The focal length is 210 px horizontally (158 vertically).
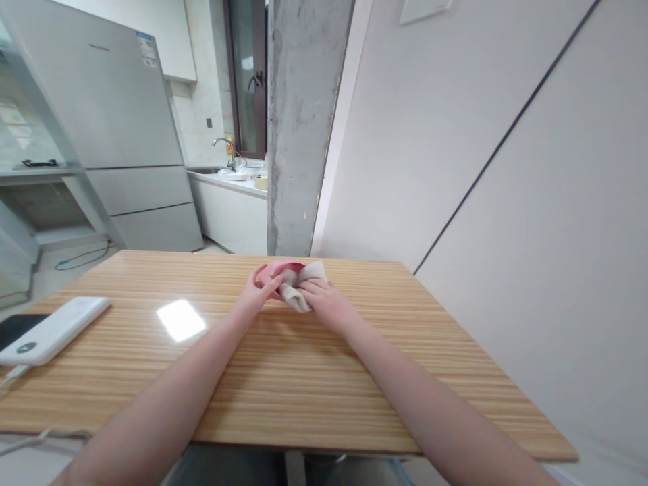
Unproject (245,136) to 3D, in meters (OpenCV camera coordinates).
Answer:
(-0.733, -1.309, 1.802)

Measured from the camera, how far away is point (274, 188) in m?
0.801

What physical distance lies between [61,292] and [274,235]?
714mm

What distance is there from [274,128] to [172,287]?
28.13 inches

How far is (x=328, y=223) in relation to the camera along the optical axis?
81.2 cm

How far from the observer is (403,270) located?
0.657m

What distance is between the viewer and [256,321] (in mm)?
388

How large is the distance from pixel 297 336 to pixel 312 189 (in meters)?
0.558

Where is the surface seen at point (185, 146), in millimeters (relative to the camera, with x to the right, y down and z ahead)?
(-1477, -1374, 1957)

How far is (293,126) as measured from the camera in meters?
0.625

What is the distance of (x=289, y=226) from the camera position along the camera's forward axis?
86.8 centimetres

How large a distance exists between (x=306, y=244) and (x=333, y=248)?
11.2 cm

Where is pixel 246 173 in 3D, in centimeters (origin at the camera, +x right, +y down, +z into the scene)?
(-50.4, -60.1, 127.2)

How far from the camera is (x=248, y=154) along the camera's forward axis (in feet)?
5.994

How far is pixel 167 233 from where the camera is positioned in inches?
53.80

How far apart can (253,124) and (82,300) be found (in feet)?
6.807

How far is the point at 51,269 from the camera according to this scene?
1313 mm
